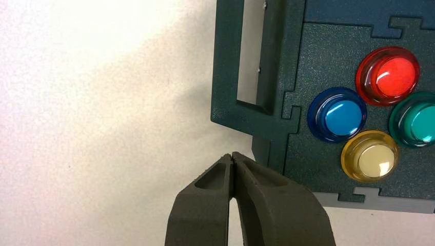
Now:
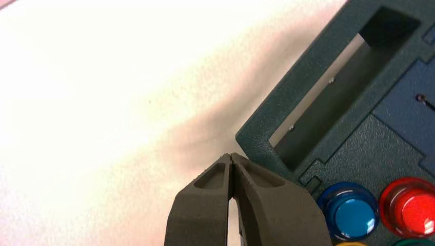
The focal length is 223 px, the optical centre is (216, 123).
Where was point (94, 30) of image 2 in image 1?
out of view
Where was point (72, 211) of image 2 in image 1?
[42, 45]
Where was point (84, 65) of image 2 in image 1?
out of view
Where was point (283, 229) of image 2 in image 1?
on the gripper
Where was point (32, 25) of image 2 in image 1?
out of view
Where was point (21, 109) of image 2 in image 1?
out of view
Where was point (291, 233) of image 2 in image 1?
on the gripper
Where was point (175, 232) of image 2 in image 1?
on the gripper
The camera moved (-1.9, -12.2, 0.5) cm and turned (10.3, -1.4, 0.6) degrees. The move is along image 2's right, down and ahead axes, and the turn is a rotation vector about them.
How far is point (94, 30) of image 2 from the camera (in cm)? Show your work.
In image 1: out of view, so can't triangulate
Depth ≈ 21.1 cm
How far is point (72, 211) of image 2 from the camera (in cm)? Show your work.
In image 1: (42, 45)
Lens distortion: small
Without the rotation = (42, 45) rotated by (-10.3, 1.4, -0.6) degrees = (57, 90)
Parallax in y = 90 - 211 = -121 px
Pixels from centre = 90 - 123 = -33 px
Depth = (focal length × move down - pixels from centre × move ahead) / parallax = (223 × (-12.2) - (-33) × 0.5) / (-121) = (-2720.6 - (-16.5)) / (-121) = -2704.1 / (-121) = 22.3 cm
